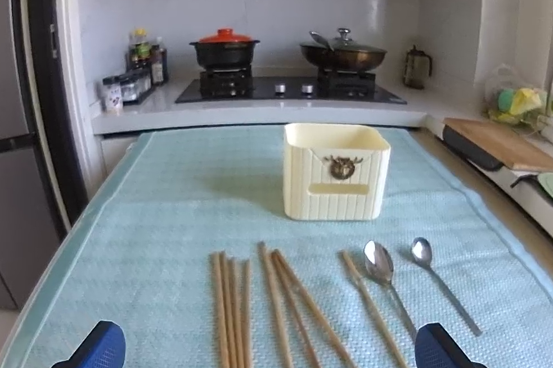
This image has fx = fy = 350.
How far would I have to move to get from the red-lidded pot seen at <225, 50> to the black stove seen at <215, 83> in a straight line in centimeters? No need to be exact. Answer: The red-lidded pot seen at <225, 50> and the black stove seen at <215, 83> are 12 centimeters apart.
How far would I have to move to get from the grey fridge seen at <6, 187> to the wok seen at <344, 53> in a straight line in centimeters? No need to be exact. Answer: The grey fridge seen at <6, 187> and the wok seen at <344, 53> are 122 centimeters apart.
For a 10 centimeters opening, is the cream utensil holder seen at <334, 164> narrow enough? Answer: no
